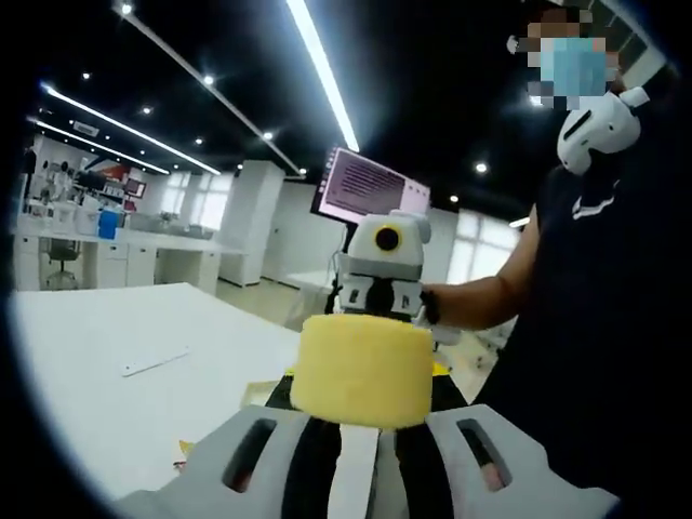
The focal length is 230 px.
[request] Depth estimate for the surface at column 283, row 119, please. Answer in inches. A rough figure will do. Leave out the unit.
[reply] 115
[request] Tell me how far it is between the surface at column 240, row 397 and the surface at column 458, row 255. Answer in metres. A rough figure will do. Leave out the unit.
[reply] 4.90
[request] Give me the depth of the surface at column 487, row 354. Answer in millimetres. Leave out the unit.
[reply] 3117
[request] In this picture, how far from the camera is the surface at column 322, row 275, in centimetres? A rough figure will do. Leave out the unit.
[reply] 313
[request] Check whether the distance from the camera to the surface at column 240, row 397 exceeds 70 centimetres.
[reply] No
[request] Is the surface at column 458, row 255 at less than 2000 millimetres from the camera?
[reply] No
